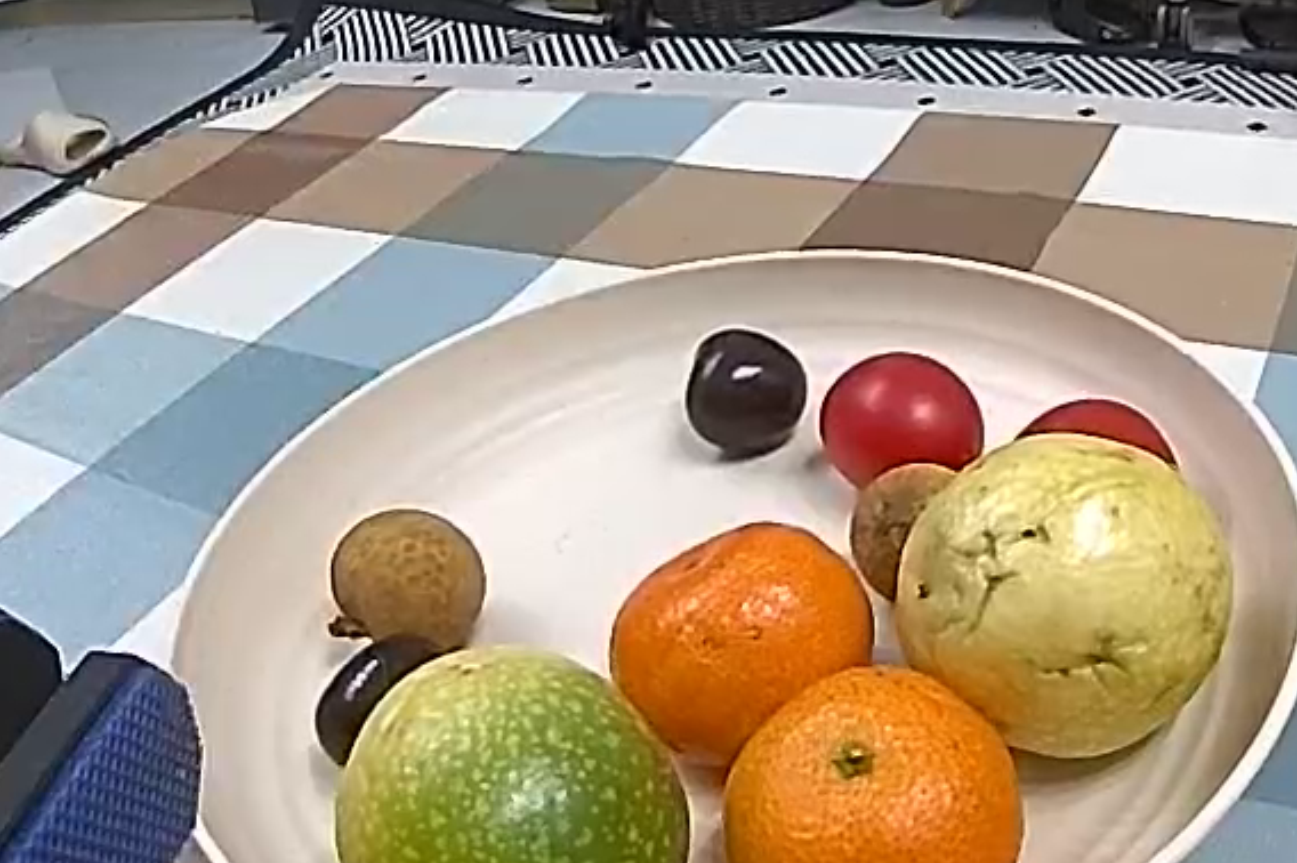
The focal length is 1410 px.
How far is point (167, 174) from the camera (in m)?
0.506
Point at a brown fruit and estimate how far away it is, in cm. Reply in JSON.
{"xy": [409, 581], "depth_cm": 23.5}
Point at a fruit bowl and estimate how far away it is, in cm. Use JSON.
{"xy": [537, 425], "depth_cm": 30.1}
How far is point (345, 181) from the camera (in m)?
0.469
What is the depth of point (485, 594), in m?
0.246
